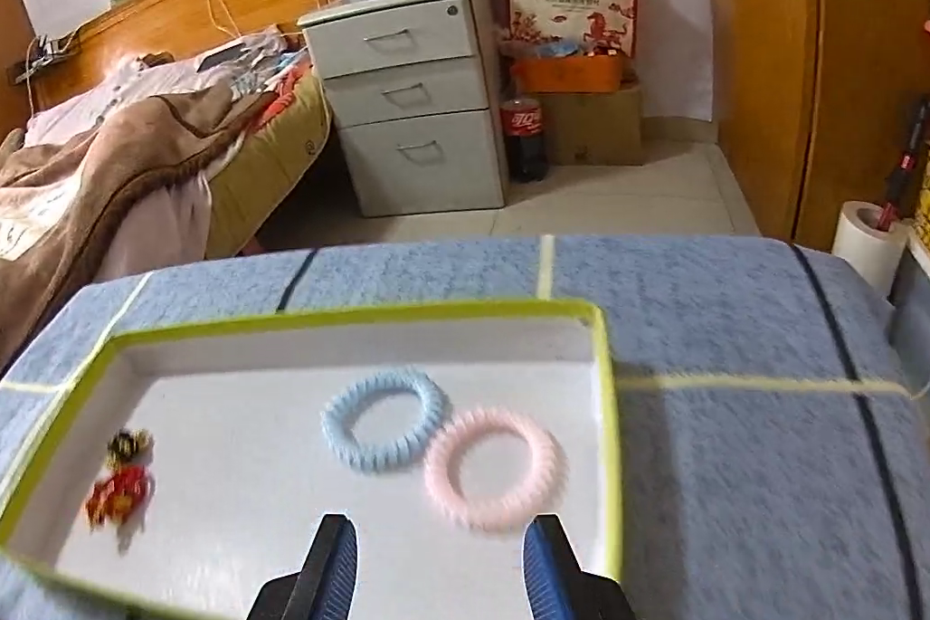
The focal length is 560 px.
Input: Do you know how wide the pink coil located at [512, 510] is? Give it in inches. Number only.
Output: 2.0
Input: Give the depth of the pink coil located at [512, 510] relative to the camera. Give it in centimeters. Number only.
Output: 19.8
